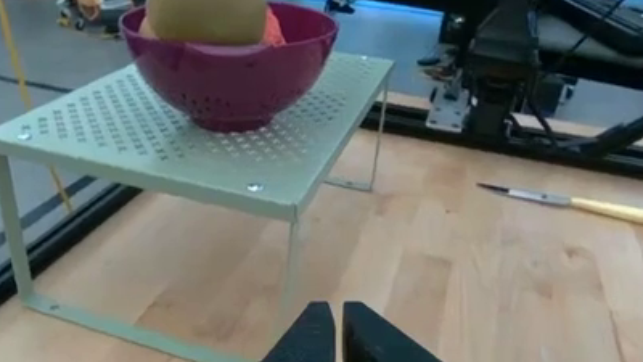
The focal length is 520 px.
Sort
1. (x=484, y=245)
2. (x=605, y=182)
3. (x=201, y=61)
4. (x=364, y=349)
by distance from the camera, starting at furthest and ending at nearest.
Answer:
(x=605, y=182)
(x=484, y=245)
(x=201, y=61)
(x=364, y=349)

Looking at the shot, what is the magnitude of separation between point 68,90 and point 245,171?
10.157 ft

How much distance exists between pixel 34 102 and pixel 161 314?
2.893 meters

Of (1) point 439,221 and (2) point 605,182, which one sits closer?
(1) point 439,221

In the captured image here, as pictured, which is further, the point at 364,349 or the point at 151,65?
the point at 151,65

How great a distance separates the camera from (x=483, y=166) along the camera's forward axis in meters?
0.712

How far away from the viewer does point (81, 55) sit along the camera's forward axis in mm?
3600

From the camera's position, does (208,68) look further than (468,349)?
No

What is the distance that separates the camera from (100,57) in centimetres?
359.3

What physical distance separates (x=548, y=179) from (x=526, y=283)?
0.240m

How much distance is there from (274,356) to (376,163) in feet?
1.877

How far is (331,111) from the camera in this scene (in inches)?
16.99

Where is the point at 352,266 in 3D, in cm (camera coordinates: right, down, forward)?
(3.0, 8.3, 50.0)

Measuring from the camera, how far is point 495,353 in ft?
1.362

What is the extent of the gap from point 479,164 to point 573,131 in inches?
8.14

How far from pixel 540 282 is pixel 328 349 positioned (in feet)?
1.556

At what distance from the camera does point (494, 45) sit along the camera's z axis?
70.5 cm

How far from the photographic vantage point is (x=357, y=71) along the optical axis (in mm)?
531

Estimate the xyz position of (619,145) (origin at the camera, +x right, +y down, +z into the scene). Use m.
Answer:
(0.392, -0.045, 0.718)

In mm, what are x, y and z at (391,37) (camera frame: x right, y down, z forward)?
(495, -1019, 3892)

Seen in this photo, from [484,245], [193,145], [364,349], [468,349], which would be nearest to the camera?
[364,349]

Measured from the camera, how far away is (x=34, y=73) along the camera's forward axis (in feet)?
10.548

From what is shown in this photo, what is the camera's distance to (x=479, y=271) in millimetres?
509
